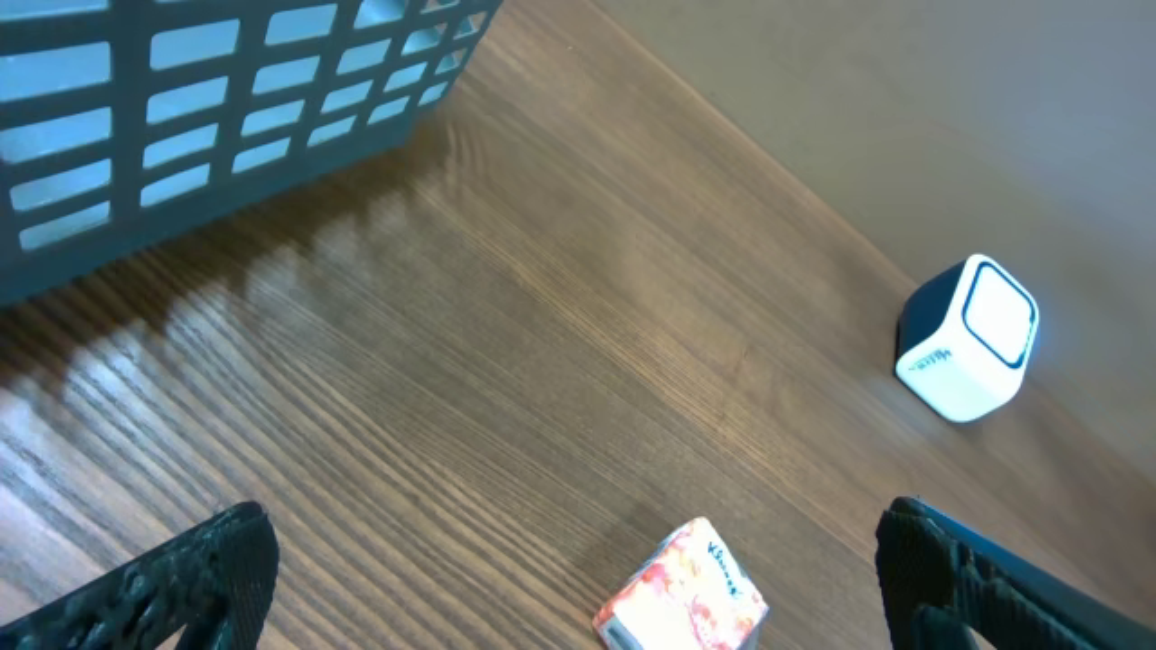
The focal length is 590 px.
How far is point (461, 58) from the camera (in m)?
0.328
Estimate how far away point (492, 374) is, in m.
0.306
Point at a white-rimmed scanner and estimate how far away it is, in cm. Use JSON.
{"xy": [969, 322], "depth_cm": 48.4}
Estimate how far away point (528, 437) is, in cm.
29.7
